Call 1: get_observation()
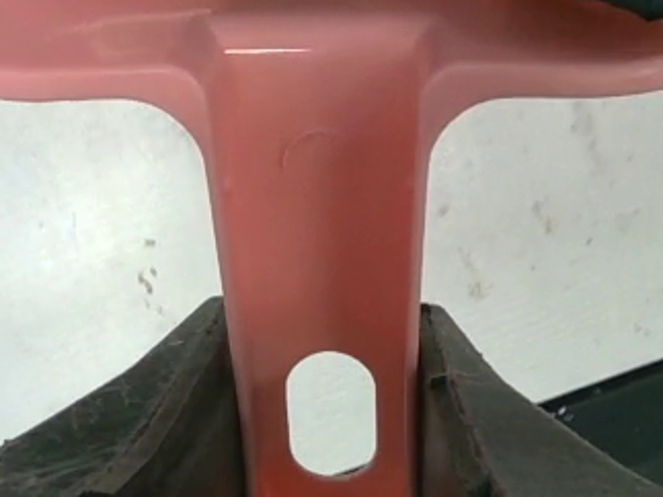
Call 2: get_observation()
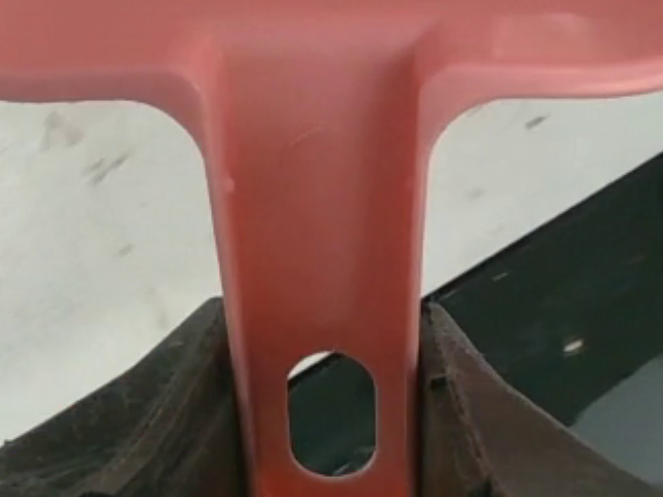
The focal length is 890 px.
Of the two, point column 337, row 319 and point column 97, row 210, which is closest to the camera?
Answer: Point column 337, row 319.
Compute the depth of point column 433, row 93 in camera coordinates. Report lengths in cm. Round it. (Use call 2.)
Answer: ~10 cm.
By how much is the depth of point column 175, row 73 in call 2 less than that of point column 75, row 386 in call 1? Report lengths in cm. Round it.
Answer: 25 cm.
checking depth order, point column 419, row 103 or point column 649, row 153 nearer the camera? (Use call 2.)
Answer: Point column 419, row 103.
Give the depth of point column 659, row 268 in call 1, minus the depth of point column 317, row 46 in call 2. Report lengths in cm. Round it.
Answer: 25 cm.
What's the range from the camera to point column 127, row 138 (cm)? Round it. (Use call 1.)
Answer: ~31 cm.
